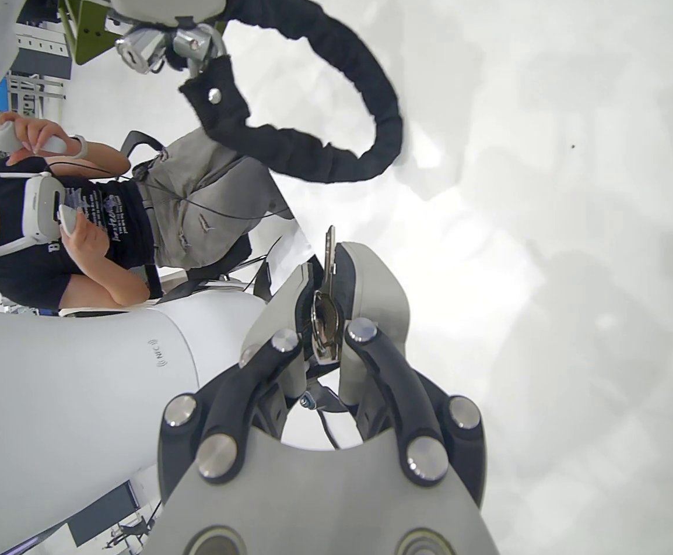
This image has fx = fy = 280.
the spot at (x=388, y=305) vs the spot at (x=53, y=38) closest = The spot at (x=388, y=305)
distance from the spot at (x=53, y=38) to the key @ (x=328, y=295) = 6.346 metres
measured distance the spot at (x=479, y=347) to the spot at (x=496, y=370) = 0.029 metres
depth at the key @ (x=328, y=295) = 0.114 metres
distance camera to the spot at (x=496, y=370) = 0.301 metres
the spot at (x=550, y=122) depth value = 0.228 metres
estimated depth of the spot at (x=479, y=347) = 0.308 metres
